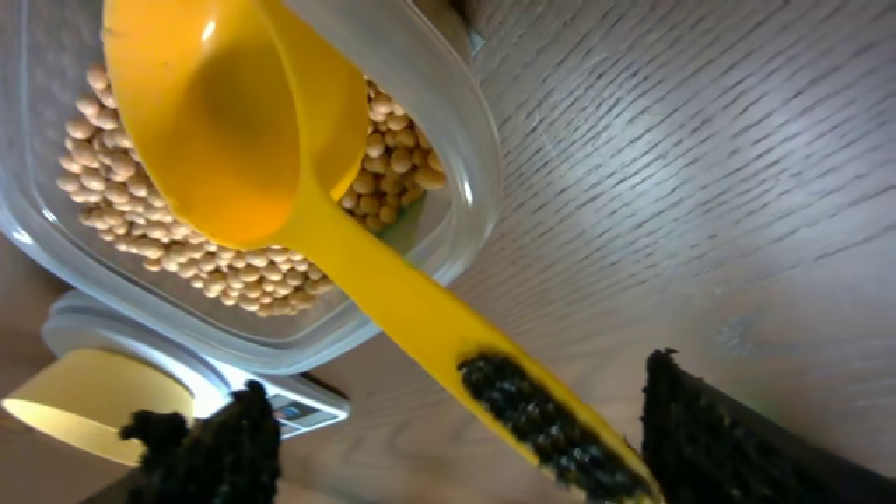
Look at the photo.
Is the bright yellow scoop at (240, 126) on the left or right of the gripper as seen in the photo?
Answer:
left
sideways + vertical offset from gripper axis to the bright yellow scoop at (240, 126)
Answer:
left 2.1 inches; up 2.0 inches
